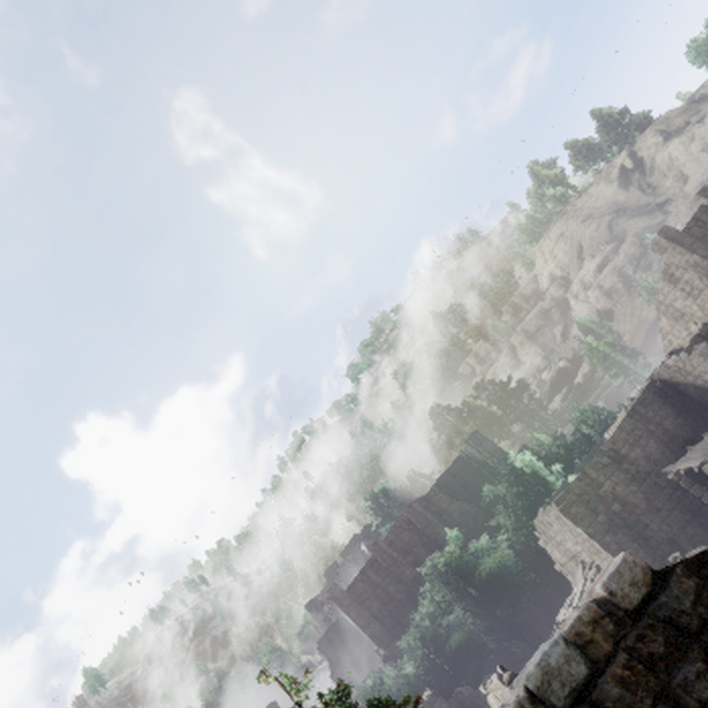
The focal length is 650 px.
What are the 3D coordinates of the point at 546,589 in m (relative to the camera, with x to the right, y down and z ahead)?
(14.28, 18.10, 55.12)

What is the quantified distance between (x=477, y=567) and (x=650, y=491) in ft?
47.7

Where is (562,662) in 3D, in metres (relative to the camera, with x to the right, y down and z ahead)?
(2.01, 3.08, 7.21)

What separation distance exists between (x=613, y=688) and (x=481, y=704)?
3581 cm

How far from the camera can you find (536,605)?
179 feet

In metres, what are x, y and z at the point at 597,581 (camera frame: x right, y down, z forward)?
(2.59, 2.49, 7.96)

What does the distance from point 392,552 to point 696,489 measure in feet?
90.4

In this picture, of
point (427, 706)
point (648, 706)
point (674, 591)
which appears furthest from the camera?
point (427, 706)

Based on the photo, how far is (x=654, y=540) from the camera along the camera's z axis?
34.6 m

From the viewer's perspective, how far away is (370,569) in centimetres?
5521

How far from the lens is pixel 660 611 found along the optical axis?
24.8ft

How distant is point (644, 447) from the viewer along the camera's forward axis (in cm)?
3721

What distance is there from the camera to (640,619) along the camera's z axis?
7497mm

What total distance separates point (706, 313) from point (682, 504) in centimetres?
1638

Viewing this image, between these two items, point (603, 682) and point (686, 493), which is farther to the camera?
point (686, 493)

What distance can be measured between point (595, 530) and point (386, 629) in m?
25.1

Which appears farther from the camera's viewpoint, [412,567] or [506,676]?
[412,567]

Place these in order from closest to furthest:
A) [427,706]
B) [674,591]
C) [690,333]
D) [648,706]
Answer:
[648,706]
[674,591]
[427,706]
[690,333]

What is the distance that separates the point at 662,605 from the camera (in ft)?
24.8

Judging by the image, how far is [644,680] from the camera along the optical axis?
284 inches

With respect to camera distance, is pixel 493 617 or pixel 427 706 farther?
pixel 493 617

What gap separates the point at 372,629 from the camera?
174 feet

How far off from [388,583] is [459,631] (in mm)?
11033
